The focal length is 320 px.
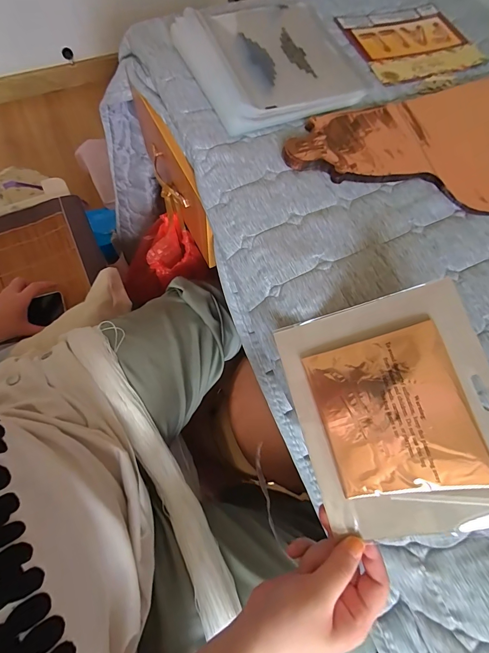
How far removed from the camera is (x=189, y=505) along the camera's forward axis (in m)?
0.467

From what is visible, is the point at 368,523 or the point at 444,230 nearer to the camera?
the point at 368,523

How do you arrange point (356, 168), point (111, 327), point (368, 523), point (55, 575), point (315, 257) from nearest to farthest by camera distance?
point (55, 575)
point (368, 523)
point (315, 257)
point (356, 168)
point (111, 327)

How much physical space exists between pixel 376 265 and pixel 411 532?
24.8cm

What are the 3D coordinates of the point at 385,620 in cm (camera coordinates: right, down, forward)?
(16.9, 35.0, 41.4)

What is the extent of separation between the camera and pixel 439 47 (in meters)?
0.493

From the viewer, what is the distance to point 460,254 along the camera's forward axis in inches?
14.49

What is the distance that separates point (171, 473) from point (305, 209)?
40.7cm

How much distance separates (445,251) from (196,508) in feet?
1.504

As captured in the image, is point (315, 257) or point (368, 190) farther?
point (368, 190)

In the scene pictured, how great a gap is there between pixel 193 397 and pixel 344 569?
0.338m

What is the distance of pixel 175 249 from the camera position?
59.6 cm

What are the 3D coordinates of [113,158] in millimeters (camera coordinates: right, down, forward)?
(-266, -343, 633)

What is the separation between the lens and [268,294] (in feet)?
1.167

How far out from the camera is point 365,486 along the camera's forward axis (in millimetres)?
293

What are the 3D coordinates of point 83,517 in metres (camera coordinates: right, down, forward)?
(-0.150, 0.176, 0.312)

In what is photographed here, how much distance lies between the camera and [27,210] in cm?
68.5

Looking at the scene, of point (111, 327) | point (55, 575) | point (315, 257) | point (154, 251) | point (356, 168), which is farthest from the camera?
point (154, 251)

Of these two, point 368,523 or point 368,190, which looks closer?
point 368,523

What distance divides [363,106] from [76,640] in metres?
0.620

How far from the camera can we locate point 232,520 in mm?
492

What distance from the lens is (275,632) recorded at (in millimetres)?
271

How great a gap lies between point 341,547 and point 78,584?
0.217m
